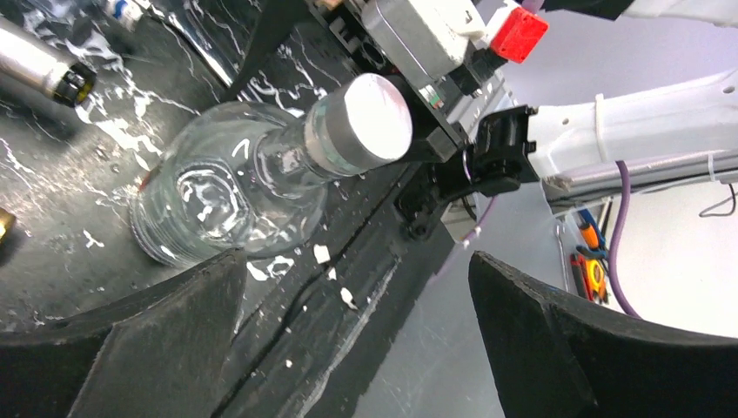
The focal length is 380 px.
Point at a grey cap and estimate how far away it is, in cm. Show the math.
Pixel: (365, 126)
Opposite edges: (317, 156), (404, 102)
Apparent size = √((404 − 317)² + (156 − 102)²) = 102 px
Physical size ≈ 4.0 cm
Distance = focal length × physical size ÷ apparent size = 380 × 4.0 ÷ 102 = 14.9 cm
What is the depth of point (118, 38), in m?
0.300
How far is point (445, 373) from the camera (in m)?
0.484
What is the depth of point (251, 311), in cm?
34.1
